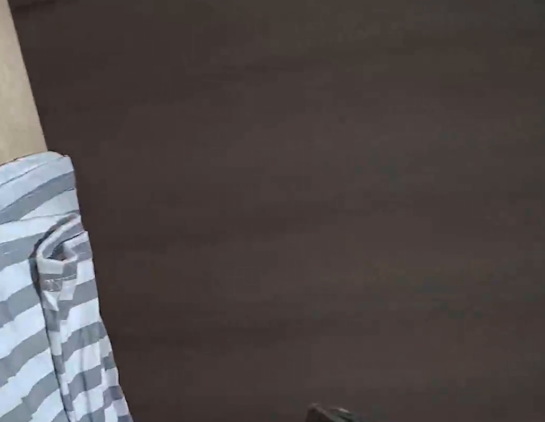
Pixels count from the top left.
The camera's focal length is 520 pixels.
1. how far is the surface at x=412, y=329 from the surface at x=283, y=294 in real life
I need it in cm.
24.1
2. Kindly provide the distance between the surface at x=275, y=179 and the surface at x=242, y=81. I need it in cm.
17.0
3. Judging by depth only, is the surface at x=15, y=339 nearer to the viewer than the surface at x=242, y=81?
Yes
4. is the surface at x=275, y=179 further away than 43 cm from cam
Yes
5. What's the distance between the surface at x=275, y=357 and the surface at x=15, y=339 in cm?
78.1
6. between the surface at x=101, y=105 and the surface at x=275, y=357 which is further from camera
surface at x=275, y=357
